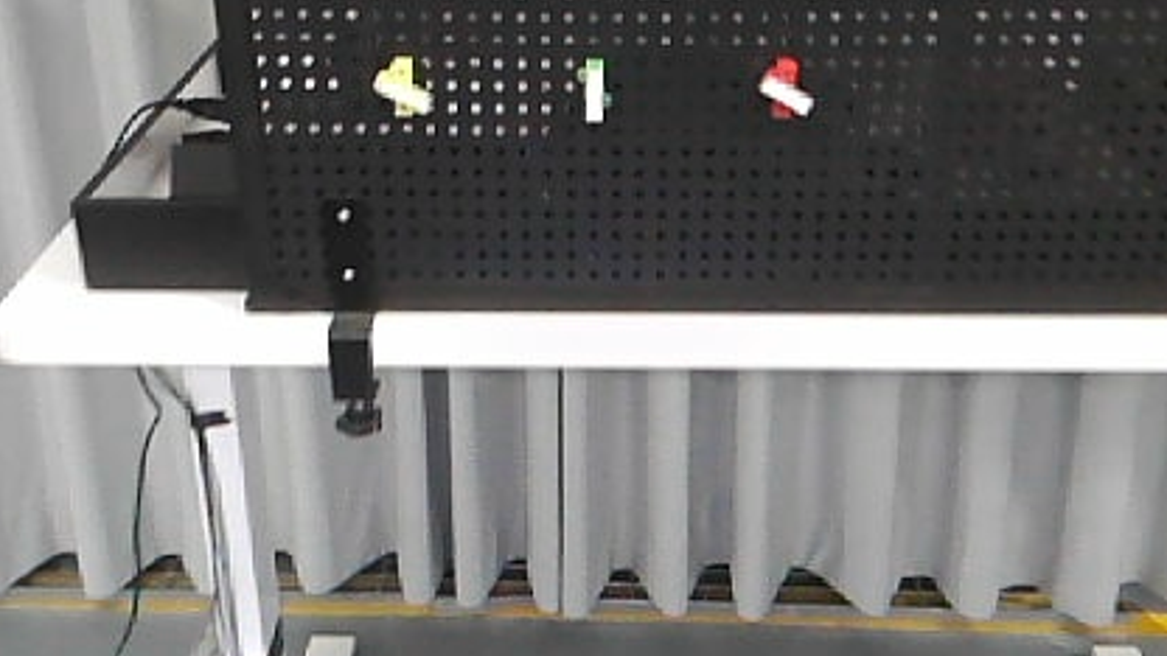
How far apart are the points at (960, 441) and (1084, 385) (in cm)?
17.6
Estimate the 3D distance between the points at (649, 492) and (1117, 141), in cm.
108.2
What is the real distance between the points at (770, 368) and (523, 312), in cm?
82.1
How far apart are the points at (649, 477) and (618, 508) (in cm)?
8.9
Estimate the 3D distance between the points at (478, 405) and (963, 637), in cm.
76.4
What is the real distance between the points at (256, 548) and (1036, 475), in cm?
111.6
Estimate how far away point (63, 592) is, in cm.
206.3
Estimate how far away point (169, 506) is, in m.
2.033
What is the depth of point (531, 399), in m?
1.872
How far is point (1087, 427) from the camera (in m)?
1.843
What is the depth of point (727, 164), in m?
0.958
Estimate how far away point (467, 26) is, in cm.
91.6
